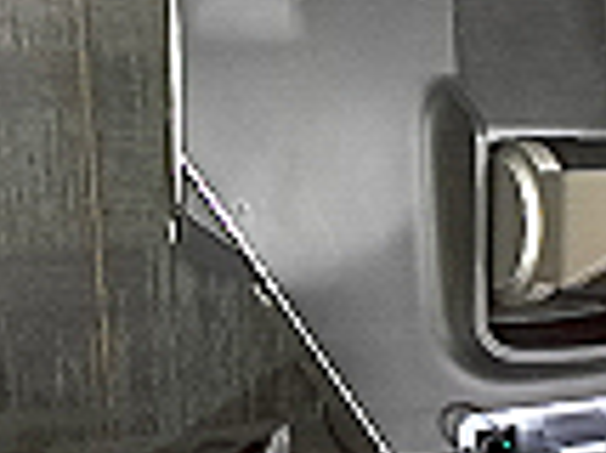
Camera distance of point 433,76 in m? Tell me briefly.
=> 0.417 m from the camera.
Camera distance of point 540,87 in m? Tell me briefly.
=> 0.459 m from the camera.
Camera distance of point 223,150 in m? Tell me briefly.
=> 0.389 m from the camera.
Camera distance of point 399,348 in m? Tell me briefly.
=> 0.397 m from the camera.
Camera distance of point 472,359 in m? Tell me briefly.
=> 0.403 m from the camera.
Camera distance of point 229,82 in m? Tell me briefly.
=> 0.392 m from the camera.
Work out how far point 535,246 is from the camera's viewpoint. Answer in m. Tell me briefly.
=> Point 535,246 sits about 0.349 m away.
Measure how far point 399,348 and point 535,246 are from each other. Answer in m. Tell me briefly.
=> Roughly 0.131 m.
